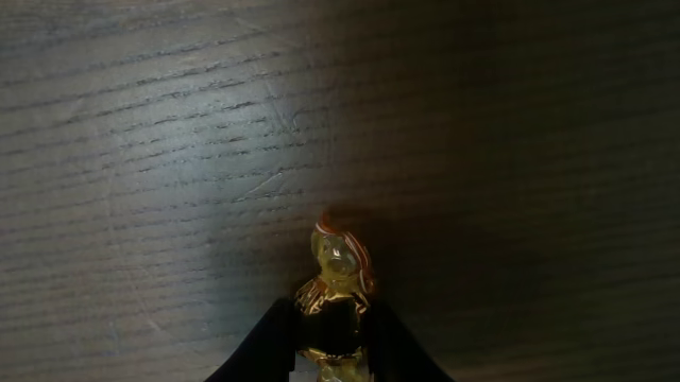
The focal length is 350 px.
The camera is 90 mm above the table.
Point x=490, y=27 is 0 mm above the table.
